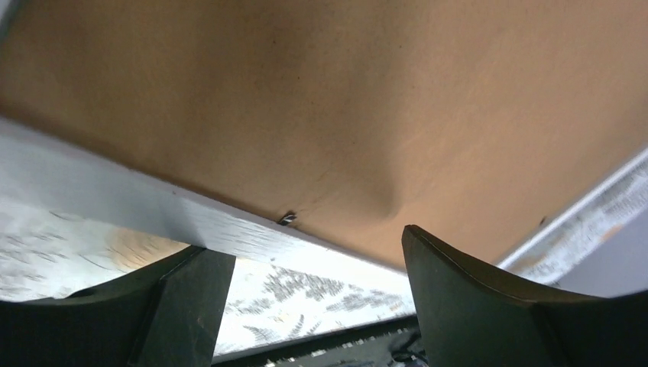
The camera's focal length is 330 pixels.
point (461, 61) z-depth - 0.123 metres
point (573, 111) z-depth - 0.180 metres
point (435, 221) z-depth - 0.189 metres
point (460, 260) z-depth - 0.098 metres
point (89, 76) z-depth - 0.079 metres
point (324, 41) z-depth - 0.097 metres
